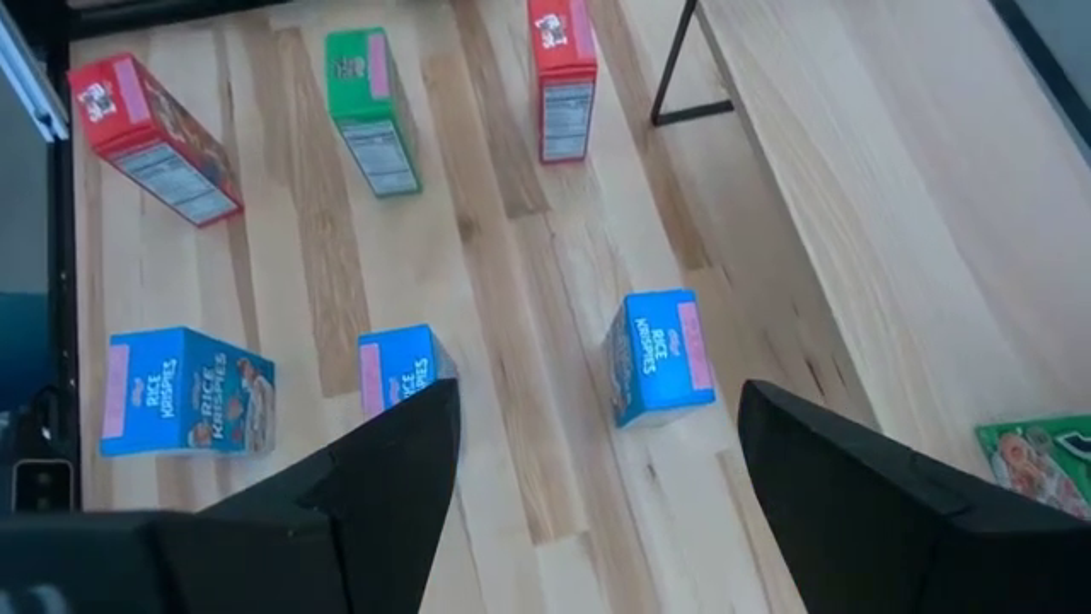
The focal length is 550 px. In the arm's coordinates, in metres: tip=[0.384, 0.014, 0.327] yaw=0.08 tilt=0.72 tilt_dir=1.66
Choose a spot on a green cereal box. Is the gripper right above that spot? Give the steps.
Green cereal box: pixel (369, 108)
Where the gripper would land: (570, 488)
Offset right in the image ~ -0.139 m
Offset up in the image ~ 0.242 m
Image right, in the arm's axes = (cos(yaw), sin(yaw)) = (cos(0.08), sin(0.08)) = (0.997, 0.080)
Image up, in the arm's axes = (-sin(yaw), cos(yaw)) = (-0.080, 0.997)
Move = offset right * image right + offset up * image up = -0.139 * (0.997, 0.080) + 0.242 * (-0.080, 0.997) = (-0.158, 0.230) m
Target = tip + move = (0.384, 0.014) + (-0.158, 0.230) = (0.226, 0.244) m
Distance to move = sqrt((-0.158)**2 + 0.230**2) = 0.279 m
Lined up (within 0.02 m)? 0.279 >= 0.02, so no
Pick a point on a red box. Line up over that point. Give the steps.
Red box: pixel (563, 41)
Where the gripper would land: (570, 488)
Offset right in the image ~ -0.005 m
Offset up in the image ~ 0.297 m
Image right, in the arm's axes = (cos(yaw), sin(yaw)) = (cos(0.08), sin(0.08)) = (0.997, 0.080)
Image up, in the arm's axes = (-sin(yaw), cos(yaw)) = (-0.080, 0.997)
Move = offset right * image right + offset up * image up = -0.005 * (0.997, 0.080) + 0.297 * (-0.080, 0.997) = (-0.029, 0.296) m
Target = tip + move = (0.384, 0.014) + (-0.029, 0.296) = (0.355, 0.310) m
Distance to move = sqrt((-0.029)**2 + 0.296**2) = 0.297 m
Lined up to begin with (within 0.02 m)? 0.297 >= 0.02, so no
